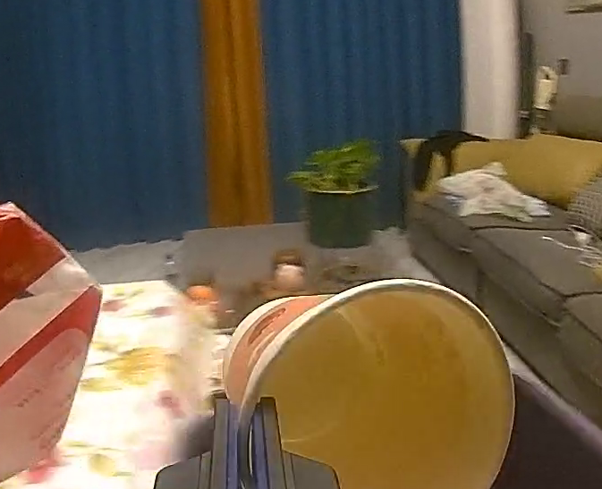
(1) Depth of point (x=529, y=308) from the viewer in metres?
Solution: approximately 1.66m
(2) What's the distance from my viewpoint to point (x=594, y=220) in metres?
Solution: approximately 1.95m
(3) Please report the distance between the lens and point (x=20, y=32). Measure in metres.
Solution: approximately 2.80m
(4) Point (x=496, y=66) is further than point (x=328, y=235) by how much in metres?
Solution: approximately 1.60m
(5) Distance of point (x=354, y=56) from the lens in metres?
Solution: approximately 3.18m
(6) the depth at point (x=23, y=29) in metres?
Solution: approximately 2.80m
